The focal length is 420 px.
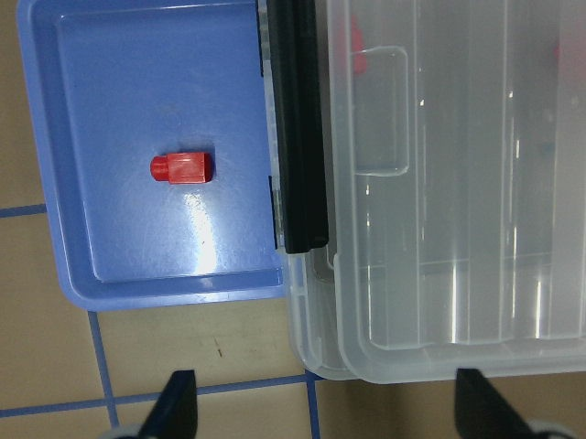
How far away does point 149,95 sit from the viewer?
0.44m

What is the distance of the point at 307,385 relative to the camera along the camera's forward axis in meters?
0.50

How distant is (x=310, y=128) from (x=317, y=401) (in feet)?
1.16

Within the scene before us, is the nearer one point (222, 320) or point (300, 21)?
point (300, 21)

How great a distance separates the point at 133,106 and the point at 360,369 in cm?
34.3

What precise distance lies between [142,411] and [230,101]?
37.4 cm

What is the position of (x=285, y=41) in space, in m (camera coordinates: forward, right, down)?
(0.274, -0.007, -0.115)

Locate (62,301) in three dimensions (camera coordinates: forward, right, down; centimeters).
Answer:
(47.5, -26.3, 9.3)

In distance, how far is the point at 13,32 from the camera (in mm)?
428

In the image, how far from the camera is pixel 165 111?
445 mm

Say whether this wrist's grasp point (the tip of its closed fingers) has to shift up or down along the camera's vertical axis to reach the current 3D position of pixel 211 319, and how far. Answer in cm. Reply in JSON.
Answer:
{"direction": "down", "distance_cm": 5.7}

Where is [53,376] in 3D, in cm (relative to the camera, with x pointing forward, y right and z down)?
(49.0, -28.3, 18.3)

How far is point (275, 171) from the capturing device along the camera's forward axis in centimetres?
29.8

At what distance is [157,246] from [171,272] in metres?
0.03

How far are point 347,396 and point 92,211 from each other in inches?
14.18

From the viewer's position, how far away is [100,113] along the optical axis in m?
0.44

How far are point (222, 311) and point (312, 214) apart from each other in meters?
0.23

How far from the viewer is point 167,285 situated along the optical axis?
1.527 feet

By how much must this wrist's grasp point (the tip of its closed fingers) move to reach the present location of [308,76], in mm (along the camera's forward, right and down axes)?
(124, -4, -155)

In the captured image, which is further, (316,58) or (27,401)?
(27,401)

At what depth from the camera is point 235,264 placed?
0.47 m

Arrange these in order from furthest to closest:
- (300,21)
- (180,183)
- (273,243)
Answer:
(273,243) > (180,183) > (300,21)

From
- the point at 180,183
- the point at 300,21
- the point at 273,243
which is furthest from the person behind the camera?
the point at 273,243

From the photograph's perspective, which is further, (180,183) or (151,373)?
(151,373)

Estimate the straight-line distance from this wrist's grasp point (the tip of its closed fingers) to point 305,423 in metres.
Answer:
0.40

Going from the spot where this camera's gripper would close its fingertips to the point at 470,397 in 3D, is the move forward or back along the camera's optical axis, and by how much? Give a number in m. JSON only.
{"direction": "back", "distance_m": 0.028}

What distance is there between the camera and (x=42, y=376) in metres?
0.49
